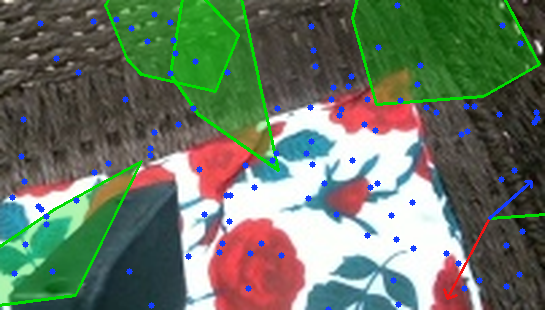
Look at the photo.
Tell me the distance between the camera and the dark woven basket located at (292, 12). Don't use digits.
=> Eleven inches.
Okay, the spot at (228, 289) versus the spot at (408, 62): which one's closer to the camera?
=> The spot at (228, 289).
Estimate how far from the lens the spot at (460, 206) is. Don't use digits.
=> Nine inches.
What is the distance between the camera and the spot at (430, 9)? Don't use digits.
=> Ten inches.
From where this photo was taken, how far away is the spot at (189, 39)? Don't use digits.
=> Eleven inches.
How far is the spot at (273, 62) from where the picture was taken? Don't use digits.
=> Ten inches.
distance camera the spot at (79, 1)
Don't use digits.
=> Nine inches.
